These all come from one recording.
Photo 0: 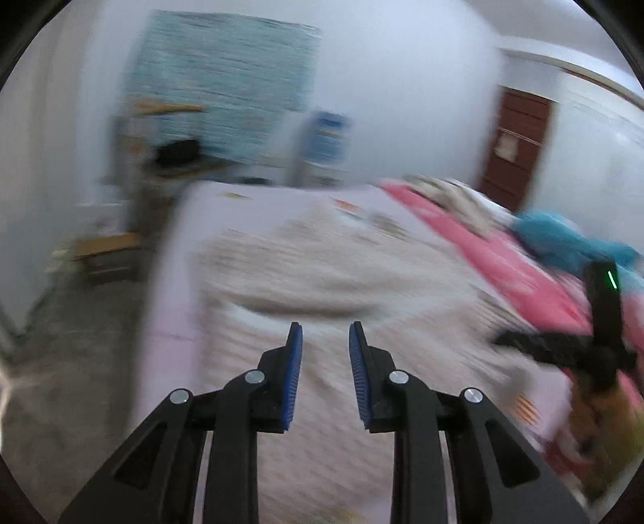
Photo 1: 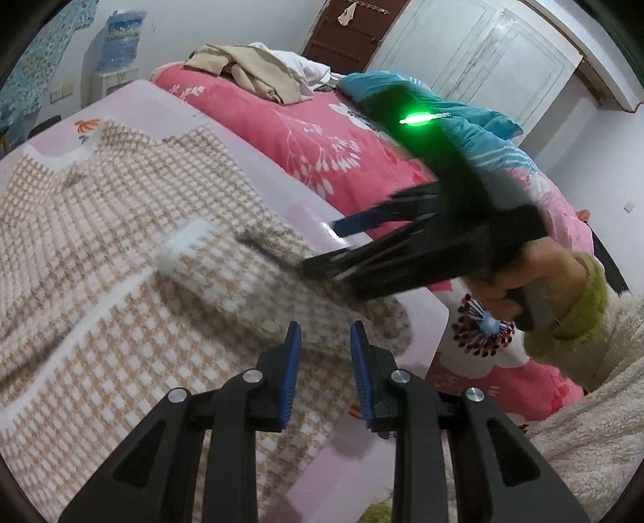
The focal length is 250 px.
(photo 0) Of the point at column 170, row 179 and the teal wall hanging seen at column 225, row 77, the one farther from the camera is the teal wall hanging seen at column 225, row 77.
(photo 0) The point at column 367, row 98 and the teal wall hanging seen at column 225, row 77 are 1192 mm apart.
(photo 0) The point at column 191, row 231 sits 387 mm from the camera.
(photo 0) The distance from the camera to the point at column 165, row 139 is 1314 mm.
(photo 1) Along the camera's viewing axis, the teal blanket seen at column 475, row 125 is 567 mm out.
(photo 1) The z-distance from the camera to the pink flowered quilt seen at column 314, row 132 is 390 mm.
